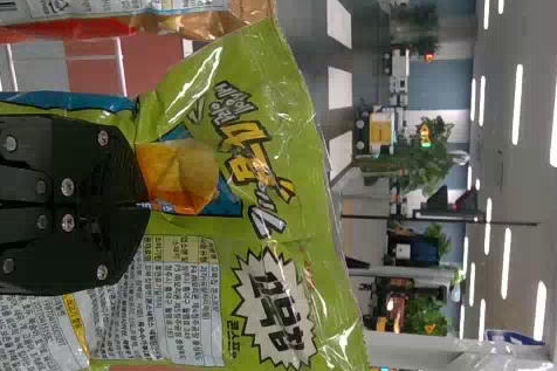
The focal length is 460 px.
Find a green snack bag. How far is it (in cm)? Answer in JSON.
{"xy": [235, 287], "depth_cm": 19.3}
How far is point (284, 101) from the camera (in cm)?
19.9
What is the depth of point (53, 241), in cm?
12.4
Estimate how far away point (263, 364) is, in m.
0.195
